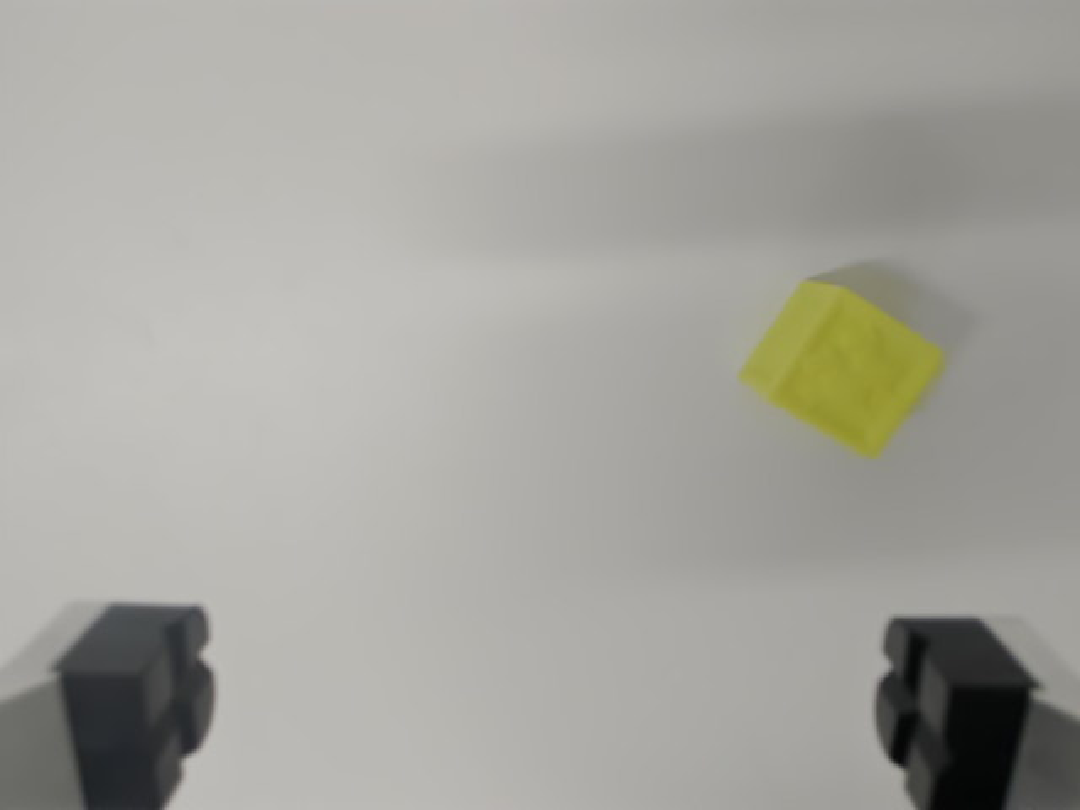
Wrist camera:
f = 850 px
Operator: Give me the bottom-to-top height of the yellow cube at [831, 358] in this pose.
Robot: Roughly 5.1 centimetres.
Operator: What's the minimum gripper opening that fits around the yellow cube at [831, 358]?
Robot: Roughly 7.0 centimetres.
